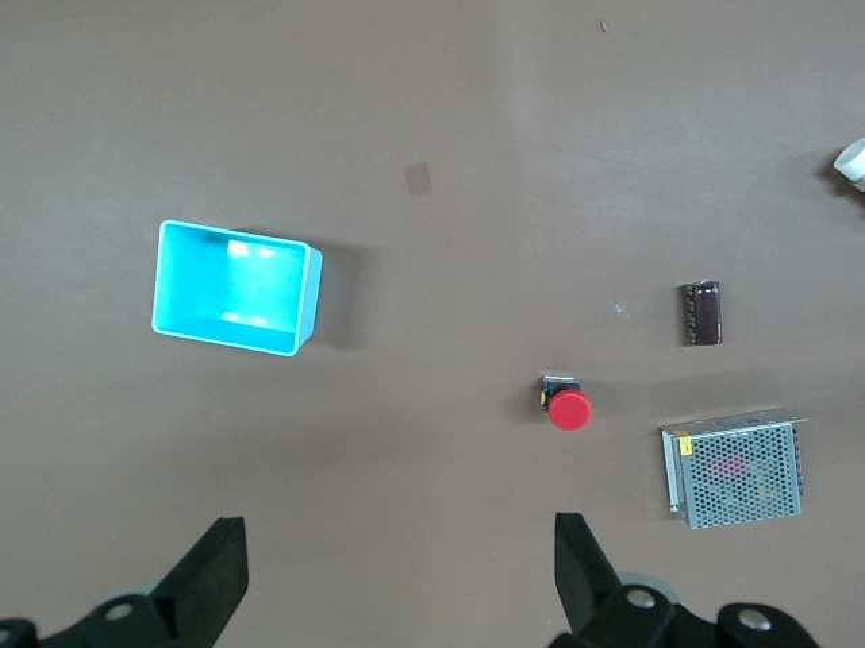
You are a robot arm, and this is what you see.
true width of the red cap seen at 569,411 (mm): 39
